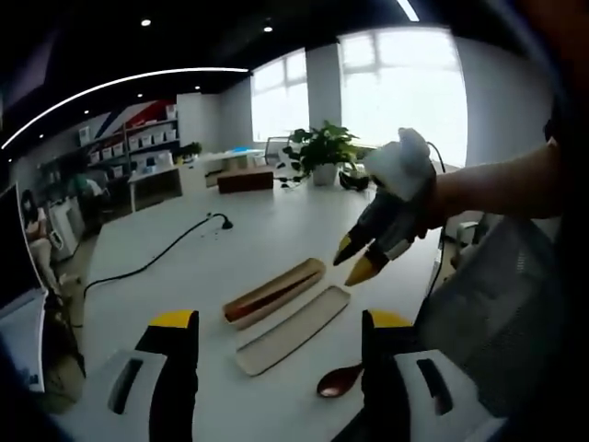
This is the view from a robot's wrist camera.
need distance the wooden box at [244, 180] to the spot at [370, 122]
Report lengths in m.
2.114 m
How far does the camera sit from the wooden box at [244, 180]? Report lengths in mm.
1006 mm
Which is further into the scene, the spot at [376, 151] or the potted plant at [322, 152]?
the potted plant at [322, 152]
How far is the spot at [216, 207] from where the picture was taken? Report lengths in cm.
83.2 cm
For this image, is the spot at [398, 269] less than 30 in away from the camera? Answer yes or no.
yes
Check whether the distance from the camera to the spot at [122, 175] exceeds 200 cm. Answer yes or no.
yes
